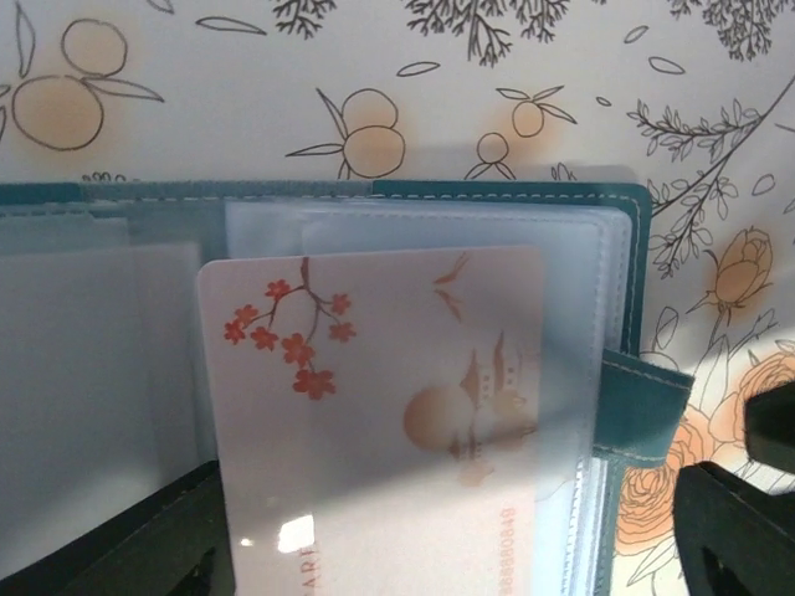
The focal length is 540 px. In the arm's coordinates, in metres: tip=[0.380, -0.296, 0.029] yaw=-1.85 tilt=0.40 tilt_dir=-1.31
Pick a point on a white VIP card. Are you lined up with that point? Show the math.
White VIP card: at (372, 348)
Where the gripper would land: (461, 487)
Gap right in the image ≈ -0.014 m
Gap up in the image ≈ 0.028 m
Image right, in the arm's axes = (cos(yaw), sin(yaw)) = (cos(-1.85), sin(-1.85)) = (-0.276, -0.961)
Image up, in the arm's axes = (-sin(yaw), cos(yaw)) = (0.961, -0.276)
Move = gap right · image right + gap up · image up = -0.014 · (-0.276, -0.961) + 0.028 · (0.961, -0.276) = (0.031, 0.006) m
Target = tip + move = (0.380, -0.296) + (0.031, 0.006) = (0.411, -0.290) m
Length of the move = √(0.031² + 0.006²) = 0.032 m
Lined up (within 0.02 m)? 0.032 ≥ 0.02, so no
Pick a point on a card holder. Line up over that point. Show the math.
Card holder: at (174, 216)
Where the gripper would land: (461, 487)
Gap right in the image ≈ -0.042 m
Gap up in the image ≈ 0.048 m
Image right, in the arm's axes = (cos(yaw), sin(yaw)) = (cos(-1.85), sin(-1.85)) = (-0.276, -0.961)
Image up, in the arm's axes = (-sin(yaw), cos(yaw)) = (0.961, -0.276)
Move = gap right · image right + gap up · image up = -0.042 · (-0.276, -0.961) + 0.048 · (0.961, -0.276) = (0.058, 0.027) m
Target = tip + move = (0.380, -0.296) + (0.058, 0.027) = (0.438, -0.269) m
Length of the move = √(0.058² + 0.027²) = 0.064 m
Lined up before moving (within 0.02 m)? 0.064 ≥ 0.02, so no
